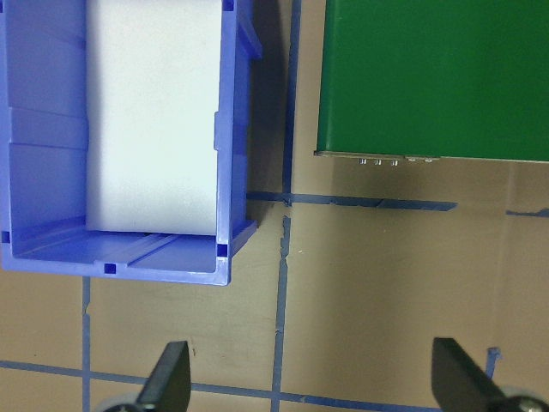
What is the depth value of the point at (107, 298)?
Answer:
About 48.4 cm
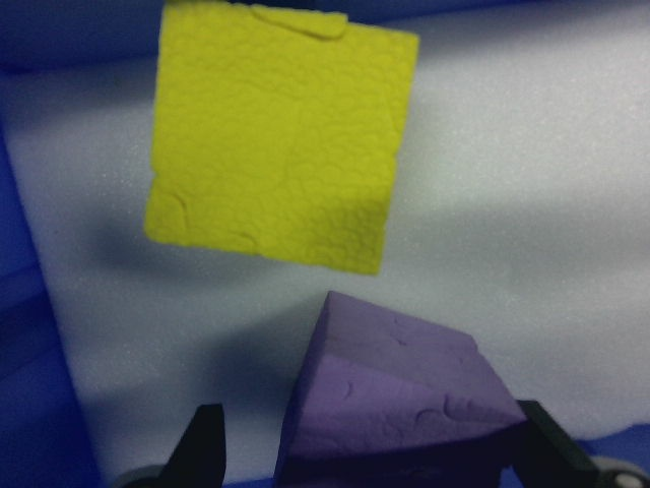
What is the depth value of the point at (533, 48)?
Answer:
About 16.7 cm
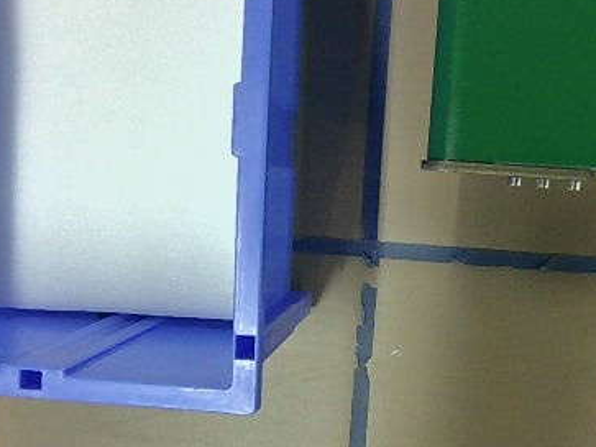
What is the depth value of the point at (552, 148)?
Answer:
About 35.5 cm
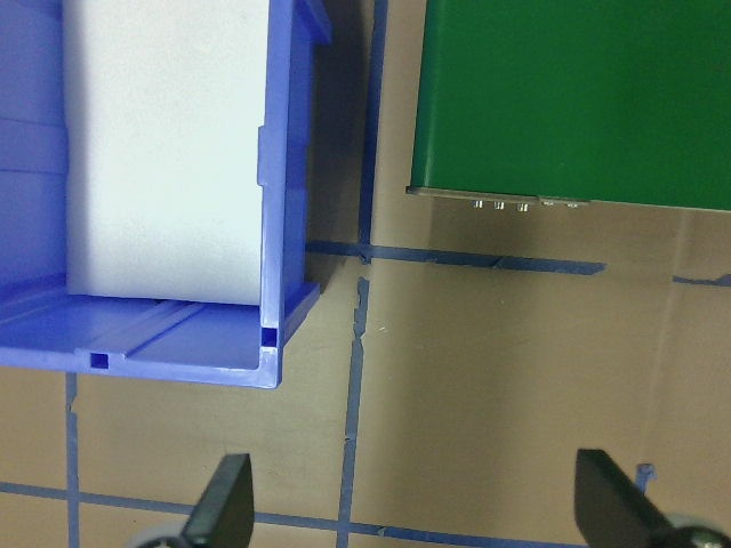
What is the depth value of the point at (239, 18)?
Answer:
About 36.0 cm
